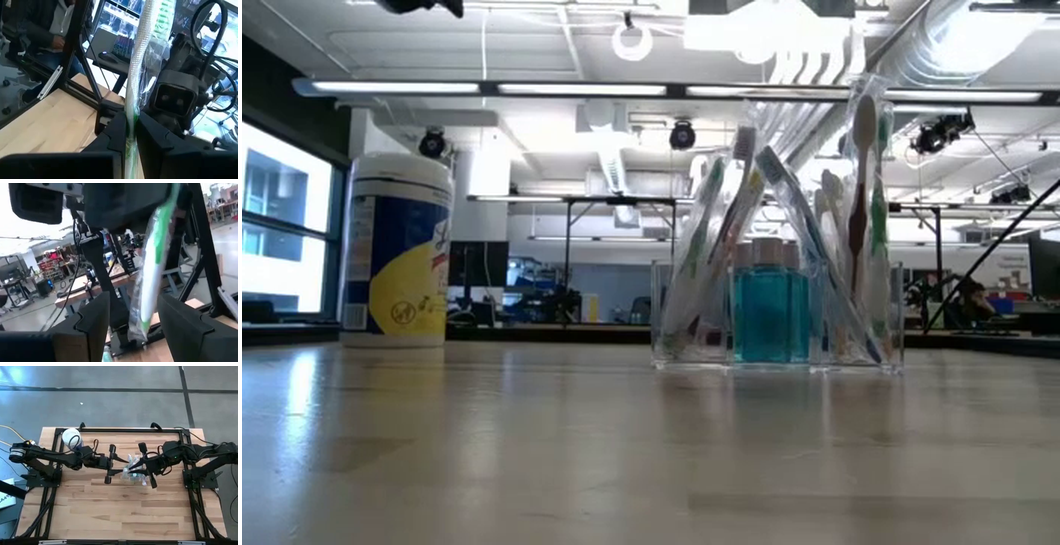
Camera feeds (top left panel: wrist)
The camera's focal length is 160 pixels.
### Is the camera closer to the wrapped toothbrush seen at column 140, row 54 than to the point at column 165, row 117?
yes

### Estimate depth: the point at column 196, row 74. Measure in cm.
approx. 24.4 cm

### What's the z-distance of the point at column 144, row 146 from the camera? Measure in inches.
approx. 3.2 in

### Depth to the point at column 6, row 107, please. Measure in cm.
approx. 150.5 cm

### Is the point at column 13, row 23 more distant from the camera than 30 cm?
yes

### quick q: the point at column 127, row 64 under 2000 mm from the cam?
yes

